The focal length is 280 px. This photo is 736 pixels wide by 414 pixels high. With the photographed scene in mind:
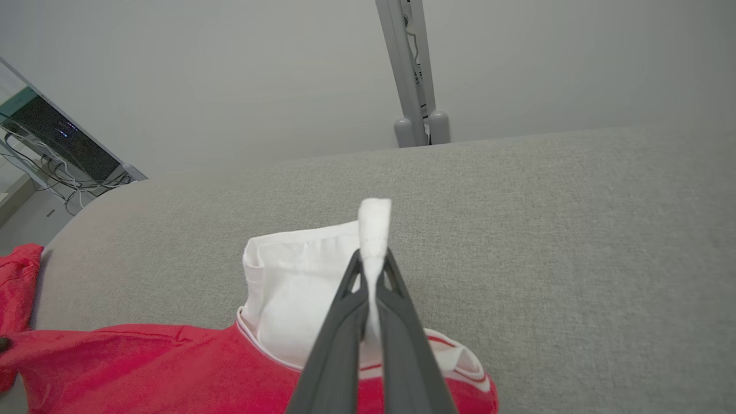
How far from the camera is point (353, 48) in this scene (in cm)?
50.9

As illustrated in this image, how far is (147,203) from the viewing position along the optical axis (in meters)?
0.418

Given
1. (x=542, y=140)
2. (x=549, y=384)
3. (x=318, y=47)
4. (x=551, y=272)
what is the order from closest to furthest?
1. (x=549, y=384)
2. (x=551, y=272)
3. (x=542, y=140)
4. (x=318, y=47)

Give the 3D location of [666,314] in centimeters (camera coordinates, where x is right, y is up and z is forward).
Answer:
(17.7, -5.1, 16.0)

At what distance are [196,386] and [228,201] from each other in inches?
8.83

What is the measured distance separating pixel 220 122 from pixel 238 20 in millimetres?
273

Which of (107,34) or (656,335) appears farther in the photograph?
(107,34)

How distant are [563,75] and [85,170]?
218.8 cm

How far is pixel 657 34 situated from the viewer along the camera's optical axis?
1.241 ft

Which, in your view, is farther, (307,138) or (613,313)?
(307,138)

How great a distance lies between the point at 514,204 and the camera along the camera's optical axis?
23.8 cm

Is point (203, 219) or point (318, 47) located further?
point (318, 47)

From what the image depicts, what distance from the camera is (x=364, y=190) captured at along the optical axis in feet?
0.986

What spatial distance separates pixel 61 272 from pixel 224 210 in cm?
25.4

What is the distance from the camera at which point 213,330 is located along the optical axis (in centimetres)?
22.5

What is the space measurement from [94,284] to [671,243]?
1.811 feet

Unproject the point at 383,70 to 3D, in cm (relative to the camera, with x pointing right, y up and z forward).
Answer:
(3.0, 30.0, 53.1)

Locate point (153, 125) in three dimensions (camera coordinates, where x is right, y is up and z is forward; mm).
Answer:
(-590, 288, 764)

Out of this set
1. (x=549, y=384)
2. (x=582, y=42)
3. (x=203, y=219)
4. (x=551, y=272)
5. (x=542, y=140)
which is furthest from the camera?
(x=582, y=42)

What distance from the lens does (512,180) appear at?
0.848ft

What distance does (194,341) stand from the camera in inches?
8.68

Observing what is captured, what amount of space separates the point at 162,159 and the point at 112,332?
2.603 feet

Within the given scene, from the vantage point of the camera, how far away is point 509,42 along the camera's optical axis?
0.446m
